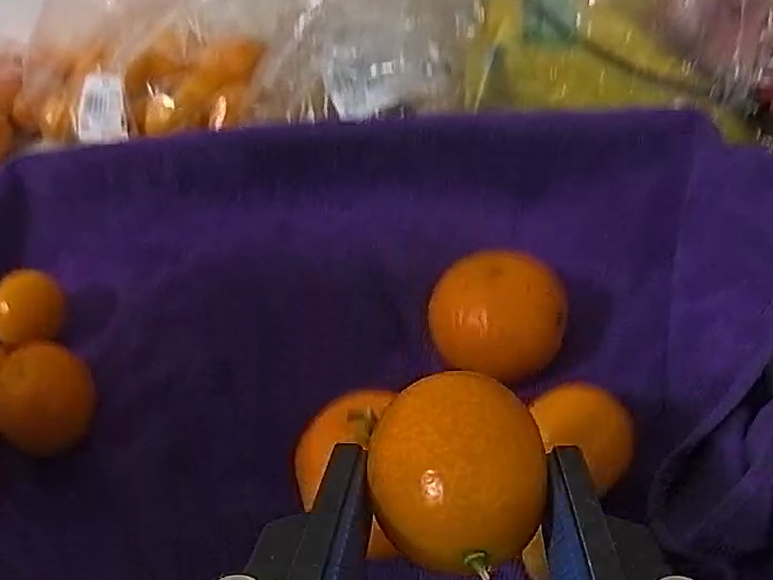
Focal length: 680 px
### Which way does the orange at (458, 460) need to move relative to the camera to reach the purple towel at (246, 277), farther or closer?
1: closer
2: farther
2: farther

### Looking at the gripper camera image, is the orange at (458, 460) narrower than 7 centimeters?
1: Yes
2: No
1: Yes

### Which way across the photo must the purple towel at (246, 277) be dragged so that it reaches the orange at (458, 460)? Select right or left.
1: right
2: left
1: right

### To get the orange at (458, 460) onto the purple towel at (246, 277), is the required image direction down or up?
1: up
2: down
1: up

